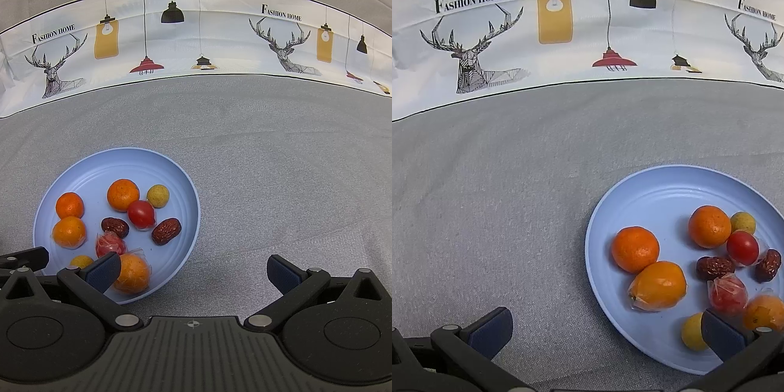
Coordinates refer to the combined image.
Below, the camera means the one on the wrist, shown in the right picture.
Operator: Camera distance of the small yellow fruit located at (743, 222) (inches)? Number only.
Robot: 9.8
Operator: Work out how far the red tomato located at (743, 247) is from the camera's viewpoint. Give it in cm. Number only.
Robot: 22.6
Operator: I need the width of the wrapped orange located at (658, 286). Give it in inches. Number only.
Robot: 1.7
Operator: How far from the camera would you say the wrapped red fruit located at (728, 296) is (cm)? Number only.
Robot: 20.0
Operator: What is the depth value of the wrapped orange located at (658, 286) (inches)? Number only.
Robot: 7.8
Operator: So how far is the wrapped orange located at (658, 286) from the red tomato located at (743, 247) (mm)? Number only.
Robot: 87
